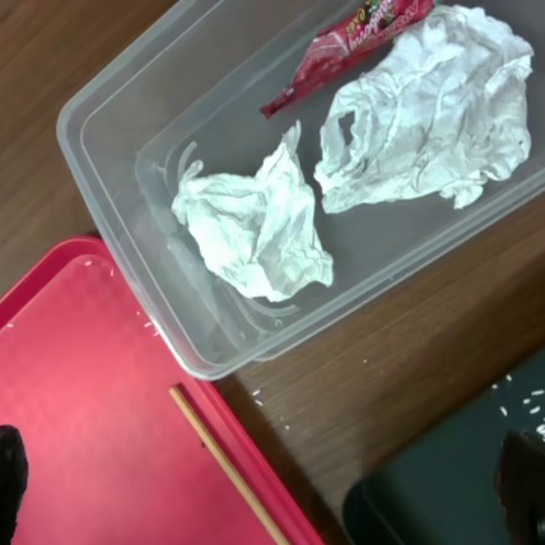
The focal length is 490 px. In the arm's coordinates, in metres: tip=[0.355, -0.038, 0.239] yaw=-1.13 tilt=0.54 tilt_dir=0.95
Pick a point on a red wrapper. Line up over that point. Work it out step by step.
Red wrapper: at (344, 44)
Spot straight below the gripper: (365, 337)
Gap right in the picture: about -0.012 m
Gap up in the picture: about 0.191 m
Picture right, in the arm's axes = (cos(yaw), sin(yaw)) = (cos(-1.13), sin(-1.13)) = (0.427, -0.904)
Picture up, in the arm's axes = (-sin(yaw), cos(yaw)) = (0.904, 0.427)
Move = gap right * picture right + gap up * picture up = -0.012 * (0.427, -0.904) + 0.191 * (0.904, 0.427) = (0.168, 0.092) m
New position = tip + move = (0.355, -0.038) + (0.168, 0.092) = (0.523, 0.054) m
Distance to move = sqrt(0.168^2 + 0.092^2) = 0.192 m
Lined up already (within 0.02 m)? 0.192 >= 0.02, so no
